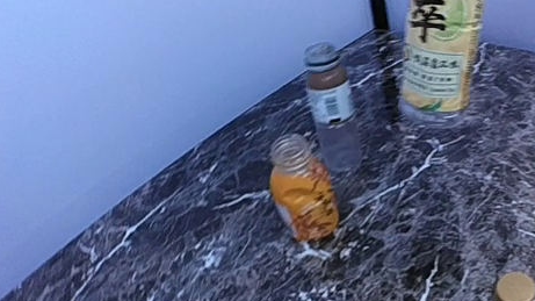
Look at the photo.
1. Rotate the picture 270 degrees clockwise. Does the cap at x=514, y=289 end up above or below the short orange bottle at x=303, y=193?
above
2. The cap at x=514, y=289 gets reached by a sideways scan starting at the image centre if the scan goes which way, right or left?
right
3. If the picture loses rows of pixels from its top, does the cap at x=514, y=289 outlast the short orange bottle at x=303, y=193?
yes
